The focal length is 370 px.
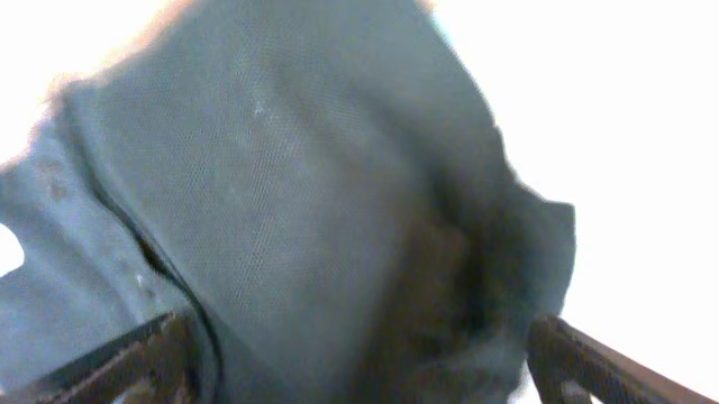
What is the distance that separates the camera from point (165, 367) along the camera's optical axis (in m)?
0.09

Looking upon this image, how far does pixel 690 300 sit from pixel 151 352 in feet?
0.83

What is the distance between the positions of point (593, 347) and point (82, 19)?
12.96 inches

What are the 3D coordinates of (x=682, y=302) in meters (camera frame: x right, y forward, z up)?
(0.177, 0.195, -0.055)

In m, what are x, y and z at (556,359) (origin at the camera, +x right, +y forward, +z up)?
(0.046, 0.082, -0.036)

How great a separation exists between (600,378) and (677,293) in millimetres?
182

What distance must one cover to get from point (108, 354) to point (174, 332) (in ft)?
0.07

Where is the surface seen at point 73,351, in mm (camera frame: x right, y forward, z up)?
(-131, 167, -70)

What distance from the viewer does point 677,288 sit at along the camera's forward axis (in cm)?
19.6

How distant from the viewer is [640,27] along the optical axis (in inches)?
8.41

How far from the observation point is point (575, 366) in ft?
0.25

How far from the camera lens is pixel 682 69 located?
0.21 meters

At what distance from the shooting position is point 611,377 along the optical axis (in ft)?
0.21

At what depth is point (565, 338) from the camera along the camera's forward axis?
0.260ft

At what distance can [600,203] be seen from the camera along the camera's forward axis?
0.21 meters

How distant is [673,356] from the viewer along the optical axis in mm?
193
